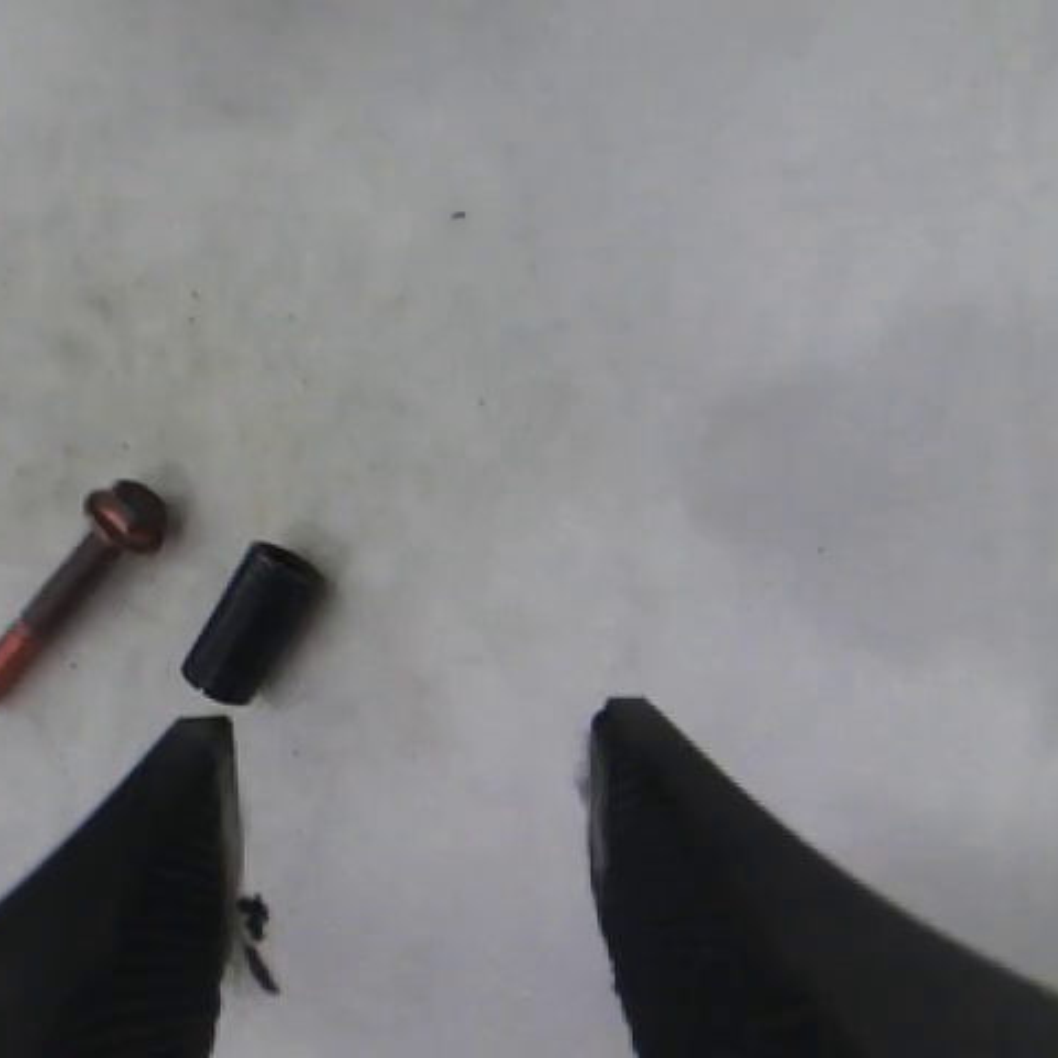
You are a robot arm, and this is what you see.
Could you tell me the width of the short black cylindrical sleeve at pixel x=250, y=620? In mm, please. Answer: 19 millimetres
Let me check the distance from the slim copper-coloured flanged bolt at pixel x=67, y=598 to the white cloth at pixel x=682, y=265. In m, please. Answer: 0.151 metres
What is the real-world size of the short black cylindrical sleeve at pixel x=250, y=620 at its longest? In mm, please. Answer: 34 millimetres
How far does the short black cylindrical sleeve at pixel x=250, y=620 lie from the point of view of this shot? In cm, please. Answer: 21.8 centimetres
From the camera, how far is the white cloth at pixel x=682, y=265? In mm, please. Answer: 204 millimetres
